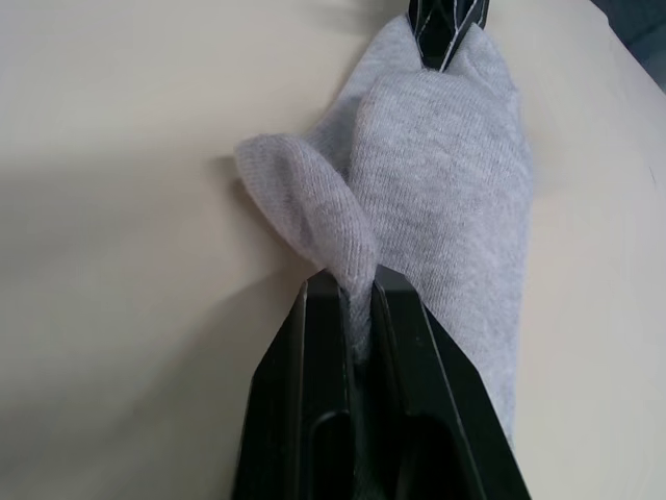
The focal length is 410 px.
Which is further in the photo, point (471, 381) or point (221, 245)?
point (221, 245)

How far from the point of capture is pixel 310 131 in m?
0.126

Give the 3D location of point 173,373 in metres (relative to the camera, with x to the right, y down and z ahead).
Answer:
(-0.033, 0.026, 0.084)

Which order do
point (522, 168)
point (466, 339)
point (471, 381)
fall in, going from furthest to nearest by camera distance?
point (522, 168)
point (466, 339)
point (471, 381)

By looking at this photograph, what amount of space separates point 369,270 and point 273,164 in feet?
0.120

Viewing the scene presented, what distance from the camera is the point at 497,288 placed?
0.361 feet

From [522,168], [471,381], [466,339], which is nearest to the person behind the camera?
[471,381]

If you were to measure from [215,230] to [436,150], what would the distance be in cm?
6.4

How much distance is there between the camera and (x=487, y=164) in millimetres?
120

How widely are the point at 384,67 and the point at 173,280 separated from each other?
114 millimetres

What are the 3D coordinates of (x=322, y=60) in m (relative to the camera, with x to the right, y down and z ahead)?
(-0.004, -0.069, 0.152)

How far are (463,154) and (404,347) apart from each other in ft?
0.237

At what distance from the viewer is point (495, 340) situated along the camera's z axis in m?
0.103

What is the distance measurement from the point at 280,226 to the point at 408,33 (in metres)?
0.118

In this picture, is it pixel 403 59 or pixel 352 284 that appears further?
pixel 403 59

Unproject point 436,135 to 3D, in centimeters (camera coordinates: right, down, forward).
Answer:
(3.0, -3.2, 11.8)

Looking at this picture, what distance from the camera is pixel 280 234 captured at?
107 millimetres

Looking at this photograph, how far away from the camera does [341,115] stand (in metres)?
0.133

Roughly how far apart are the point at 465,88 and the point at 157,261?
11.2 centimetres

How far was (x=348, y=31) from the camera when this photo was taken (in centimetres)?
17.2

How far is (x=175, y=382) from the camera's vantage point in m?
0.084

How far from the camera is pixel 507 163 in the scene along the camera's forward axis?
12.5 centimetres

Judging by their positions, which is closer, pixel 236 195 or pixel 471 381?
pixel 471 381
